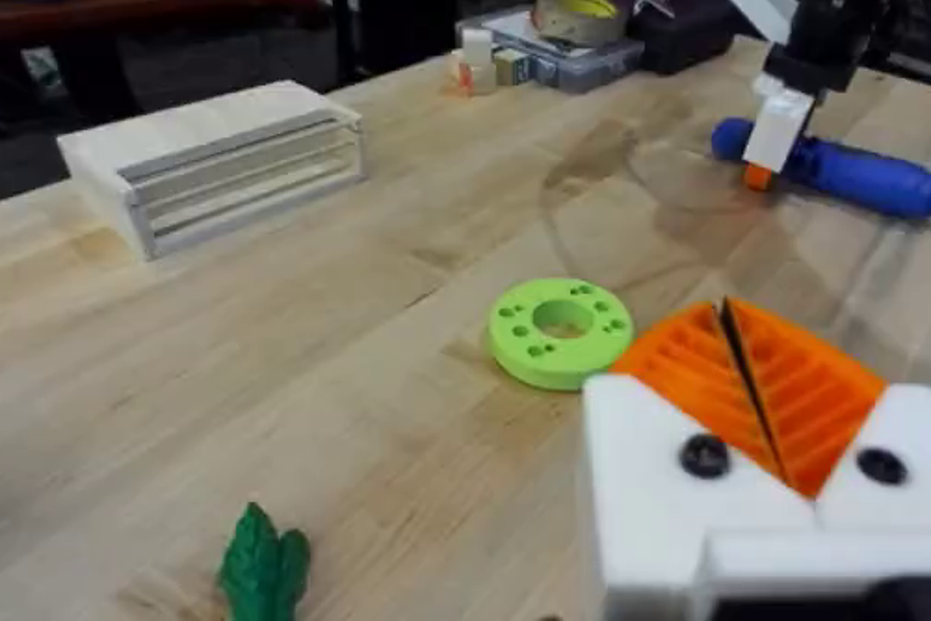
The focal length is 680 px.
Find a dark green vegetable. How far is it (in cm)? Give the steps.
Location: (268, 562)
Endpoints: (226, 554), (306, 585)
Size in pixels = sqrt((306 - 226)**2 + (585 - 554)**2) = 86 px
Real size ~ 3.4 cm
Depth = focal length * real size / size in pixels = 680 * 3.4 / 86 = 26.9 cm
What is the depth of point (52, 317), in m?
0.409
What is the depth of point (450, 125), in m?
0.663
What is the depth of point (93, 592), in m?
0.281
